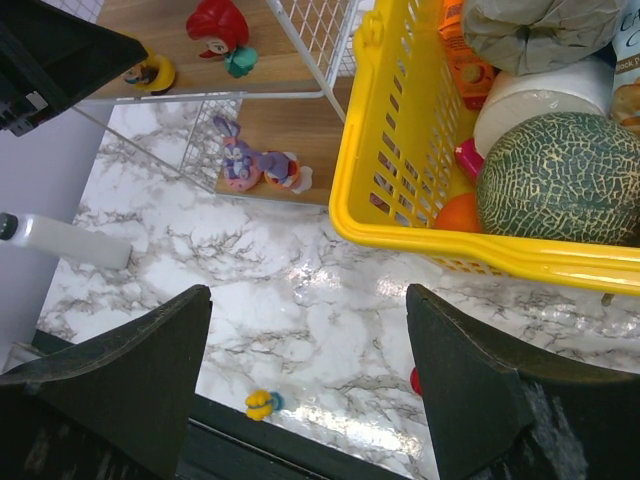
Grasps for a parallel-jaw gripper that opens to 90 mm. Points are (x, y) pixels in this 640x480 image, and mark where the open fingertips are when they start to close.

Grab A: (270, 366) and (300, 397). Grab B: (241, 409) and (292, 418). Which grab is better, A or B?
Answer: B

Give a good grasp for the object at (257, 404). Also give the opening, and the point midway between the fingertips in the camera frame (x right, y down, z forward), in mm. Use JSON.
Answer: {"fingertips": [[258, 384], [277, 421]], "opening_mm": 48, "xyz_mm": [-64, 187, 456]}

